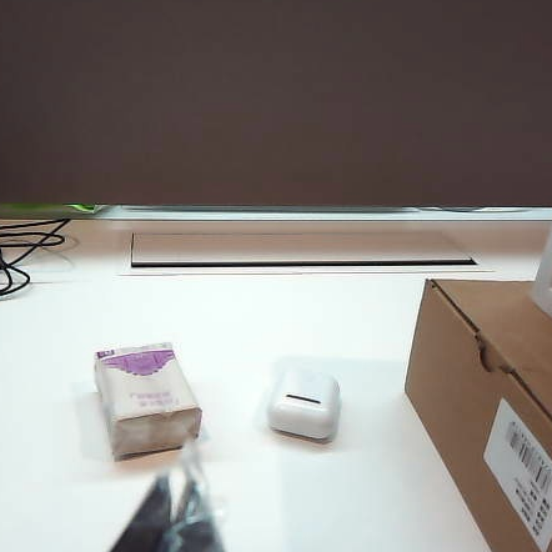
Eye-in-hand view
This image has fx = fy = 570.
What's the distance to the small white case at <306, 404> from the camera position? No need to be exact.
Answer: ~34 cm
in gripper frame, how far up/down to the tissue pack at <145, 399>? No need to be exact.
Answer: down: 14 cm
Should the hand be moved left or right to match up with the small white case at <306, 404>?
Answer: right
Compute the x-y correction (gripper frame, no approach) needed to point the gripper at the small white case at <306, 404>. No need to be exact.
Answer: right: 5 cm, down: 16 cm
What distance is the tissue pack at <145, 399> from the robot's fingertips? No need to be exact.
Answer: ~24 cm
